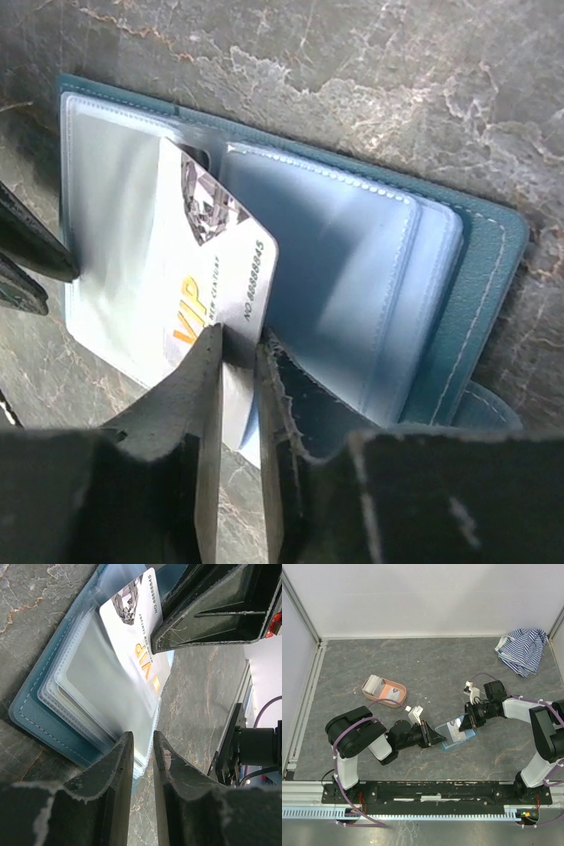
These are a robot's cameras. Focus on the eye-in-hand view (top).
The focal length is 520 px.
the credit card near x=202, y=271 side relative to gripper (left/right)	left
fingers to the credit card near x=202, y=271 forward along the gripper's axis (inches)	0.5
